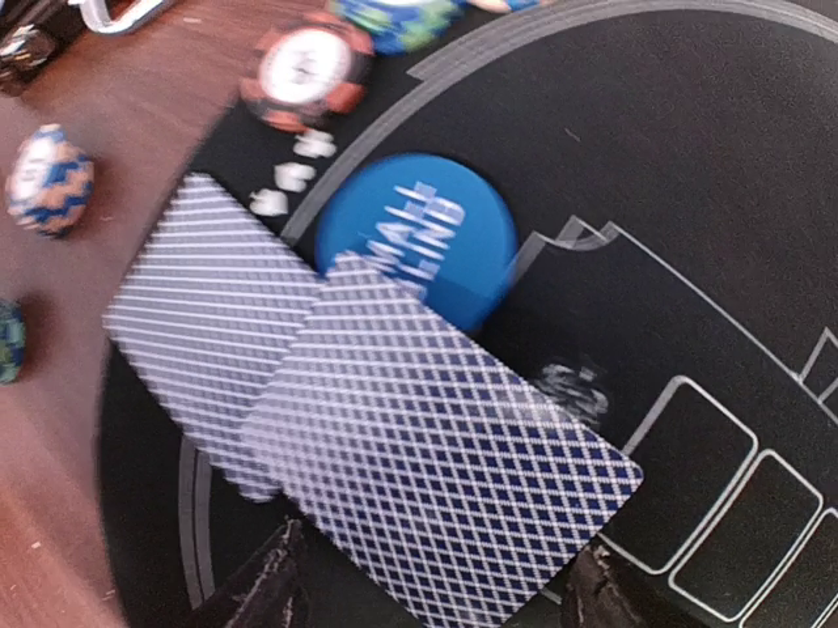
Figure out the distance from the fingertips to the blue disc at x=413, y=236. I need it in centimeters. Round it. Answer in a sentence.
The separation between the fingertips and the blue disc at x=413, y=236 measures 8 centimeters.
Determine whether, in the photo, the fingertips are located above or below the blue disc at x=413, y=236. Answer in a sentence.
The fingertips appear below the blue disc at x=413, y=236 in the photo.
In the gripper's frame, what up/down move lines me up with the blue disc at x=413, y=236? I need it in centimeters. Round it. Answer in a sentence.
The TCP, moving up or down in the gripper frame to center on the blue disc at x=413, y=236, needs to go 6 centimeters up.
